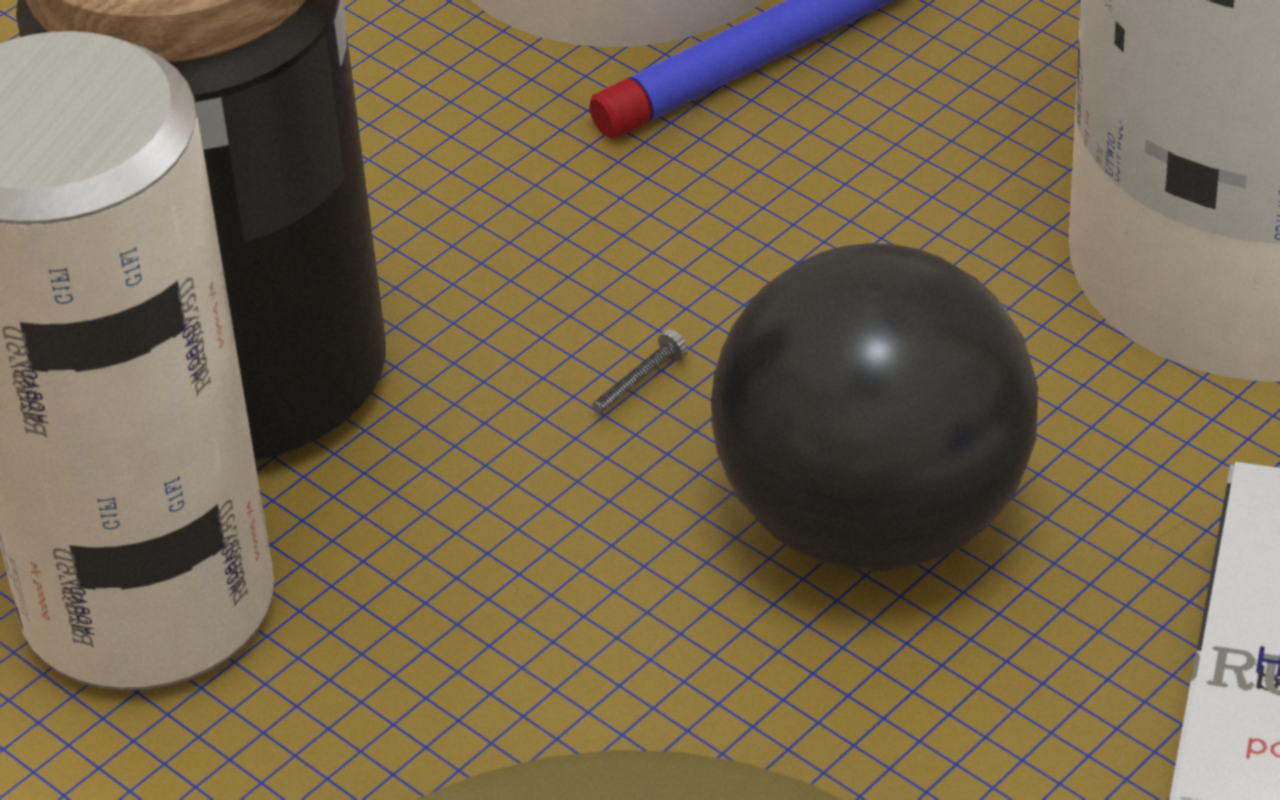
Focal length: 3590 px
Operator: Checking: how far is the can at 119,375 from my camera right now in cm? Reply in plain English.
Robot: Estimated at 66.7 cm.
Operator: Quick one: depth of the ball at 874,407 in cm? Reply in plain English.
Robot: 70.0 cm or so.
Operator: For this image, determine the depth of the point at 315,398. [cm] Reply in plain English.
Robot: 76.5 cm, roughly.
Operator: Depth estimate for the bolt at 666,350, please. [cm] Reply in plain English.
Robot: I'd estimate 79.0 cm.
Operator: Please tell me the depth of the point at 919,317 as seen from the camera. [cm] Reply in plain English.
Robot: Roughly 70.6 cm from the viewpoint.
Operator: Depth estimate for the point at 1118,53, please. [cm] Reply in plain English.
Robot: Depth: 74.7 cm.
Operator: how much behind the point at 258,16 is the point at 425,145
[cm] Reply in plain English.
Robot: 15.4 cm farther.
Operator: Where along the depth axis is the point at 1249,696, counting from the camera in cm? Reply in plain English.
Robot: The camera is 68.4 cm from the point at 1249,696.
